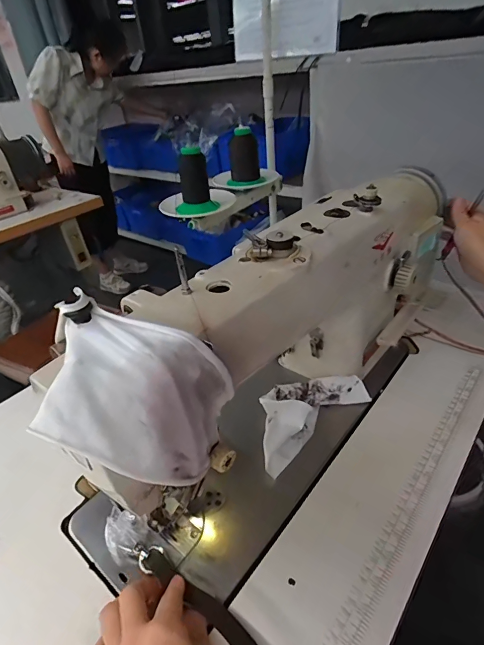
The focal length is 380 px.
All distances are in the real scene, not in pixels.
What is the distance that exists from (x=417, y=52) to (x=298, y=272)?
1603 mm

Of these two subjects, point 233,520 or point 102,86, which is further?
point 102,86

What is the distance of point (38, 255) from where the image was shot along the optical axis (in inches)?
62.14

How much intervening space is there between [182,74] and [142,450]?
2048 mm

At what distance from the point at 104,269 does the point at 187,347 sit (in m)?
2.241

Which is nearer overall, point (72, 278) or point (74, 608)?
point (74, 608)

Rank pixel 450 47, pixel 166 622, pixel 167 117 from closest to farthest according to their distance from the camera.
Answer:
pixel 166 622
pixel 450 47
pixel 167 117

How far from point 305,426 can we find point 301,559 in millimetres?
147

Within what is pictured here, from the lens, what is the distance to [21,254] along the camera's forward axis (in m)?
1.559

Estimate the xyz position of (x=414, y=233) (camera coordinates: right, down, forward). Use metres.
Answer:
(0.223, -0.115, 0.495)

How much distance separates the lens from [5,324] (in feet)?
3.971

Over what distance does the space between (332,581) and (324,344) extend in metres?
0.255

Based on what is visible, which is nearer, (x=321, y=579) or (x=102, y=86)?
(x=321, y=579)

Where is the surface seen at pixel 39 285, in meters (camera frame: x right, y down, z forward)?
(-0.888, -0.162, 1.676)

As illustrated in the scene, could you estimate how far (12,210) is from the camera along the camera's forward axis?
127.9 cm

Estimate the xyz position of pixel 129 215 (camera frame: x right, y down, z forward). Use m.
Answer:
(-0.782, -0.744, 2.662)

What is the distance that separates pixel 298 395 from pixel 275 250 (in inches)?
8.68

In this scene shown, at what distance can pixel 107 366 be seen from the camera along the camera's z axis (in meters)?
0.229

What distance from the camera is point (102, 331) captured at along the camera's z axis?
0.786 ft

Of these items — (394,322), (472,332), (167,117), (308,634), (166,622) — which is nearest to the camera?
(166,622)

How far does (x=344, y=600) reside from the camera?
1.049 ft

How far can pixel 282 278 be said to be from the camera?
33.2 cm

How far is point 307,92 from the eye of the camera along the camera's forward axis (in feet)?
4.638
